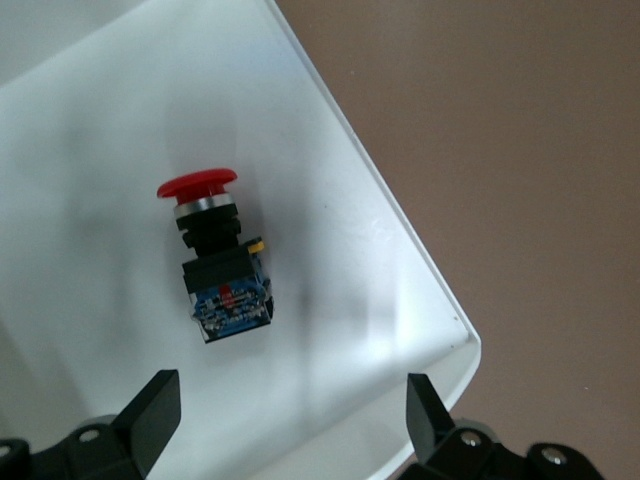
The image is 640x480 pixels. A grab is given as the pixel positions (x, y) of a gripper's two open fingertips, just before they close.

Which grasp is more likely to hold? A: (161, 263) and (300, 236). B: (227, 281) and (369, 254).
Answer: A

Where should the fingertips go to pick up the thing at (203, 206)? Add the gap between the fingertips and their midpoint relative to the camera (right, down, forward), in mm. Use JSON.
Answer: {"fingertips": [[174, 266], [283, 233]], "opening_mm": 60, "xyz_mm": [-49, 5, 205]}

